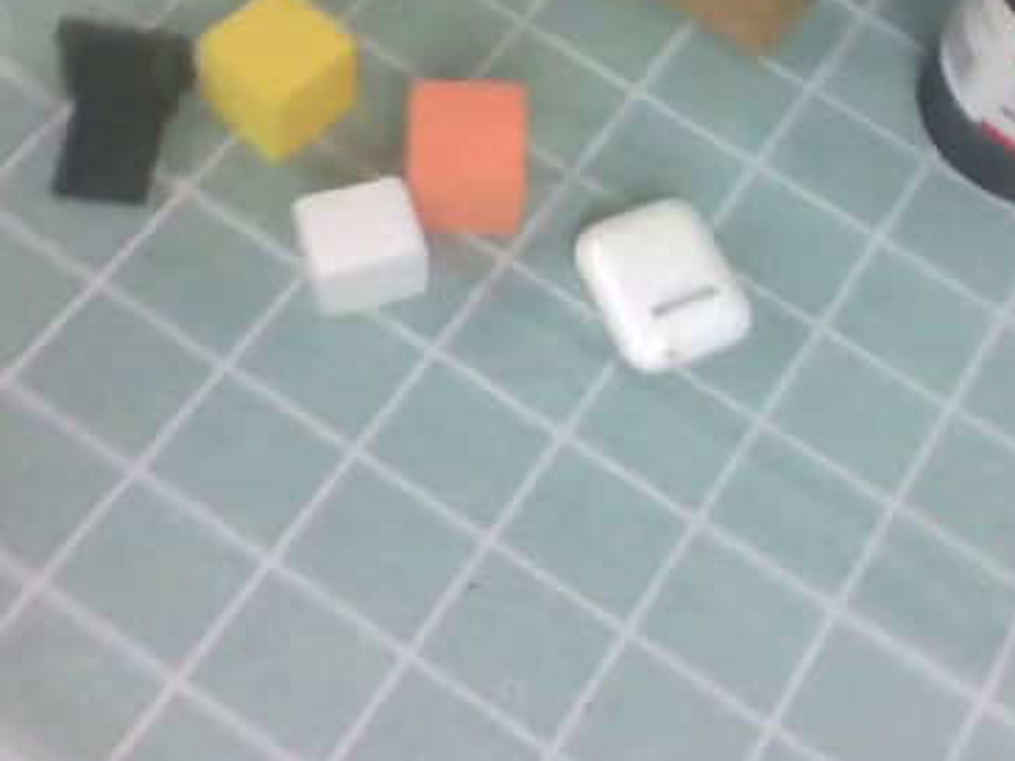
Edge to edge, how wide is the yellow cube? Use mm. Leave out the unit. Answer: 48
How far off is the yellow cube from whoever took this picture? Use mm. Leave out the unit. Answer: 520
